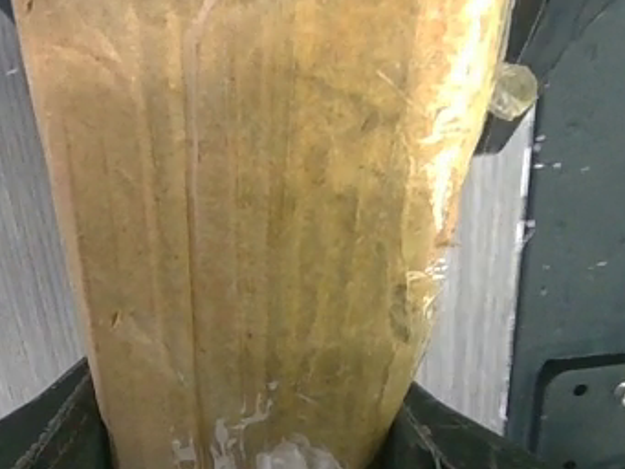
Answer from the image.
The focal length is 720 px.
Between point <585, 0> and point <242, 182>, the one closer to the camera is point <242, 182>.
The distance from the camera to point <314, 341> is 3.8 inches.
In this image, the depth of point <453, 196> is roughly 3.5 inches.
